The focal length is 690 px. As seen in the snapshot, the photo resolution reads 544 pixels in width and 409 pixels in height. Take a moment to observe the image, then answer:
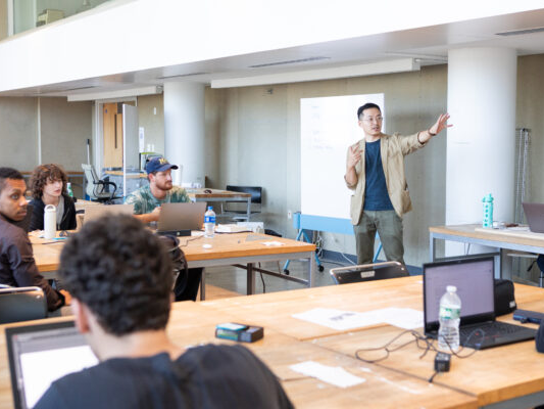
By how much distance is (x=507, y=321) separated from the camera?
9.03ft

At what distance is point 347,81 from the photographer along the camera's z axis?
8.56 metres

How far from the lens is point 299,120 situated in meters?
9.53

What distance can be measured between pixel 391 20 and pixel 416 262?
11.7 feet

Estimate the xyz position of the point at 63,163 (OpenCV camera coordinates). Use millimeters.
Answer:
(-4648, -923, 15527)

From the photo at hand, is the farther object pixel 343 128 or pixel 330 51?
pixel 343 128

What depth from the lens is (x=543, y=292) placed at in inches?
132

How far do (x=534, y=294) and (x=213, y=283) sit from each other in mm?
4593

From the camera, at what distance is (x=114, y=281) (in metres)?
1.12

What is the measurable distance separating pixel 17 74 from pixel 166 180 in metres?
7.57

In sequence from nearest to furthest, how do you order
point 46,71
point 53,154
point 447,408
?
1. point 447,408
2. point 46,71
3. point 53,154

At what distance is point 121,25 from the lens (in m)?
8.44

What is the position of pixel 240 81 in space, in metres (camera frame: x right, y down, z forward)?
(-0.43, -1.68, 9.47)

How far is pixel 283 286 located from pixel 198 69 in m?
2.66

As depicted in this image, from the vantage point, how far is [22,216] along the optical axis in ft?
12.1

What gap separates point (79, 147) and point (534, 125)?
37.3 feet

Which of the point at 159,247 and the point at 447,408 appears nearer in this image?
the point at 159,247

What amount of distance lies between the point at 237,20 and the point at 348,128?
5.56 feet

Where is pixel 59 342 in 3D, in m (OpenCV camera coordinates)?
(-0.50, 0.32, 1.62)

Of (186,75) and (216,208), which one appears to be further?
(216,208)

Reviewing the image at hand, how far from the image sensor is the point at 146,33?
26.0 feet

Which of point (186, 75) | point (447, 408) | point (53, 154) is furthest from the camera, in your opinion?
point (53, 154)

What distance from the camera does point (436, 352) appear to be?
7.60ft
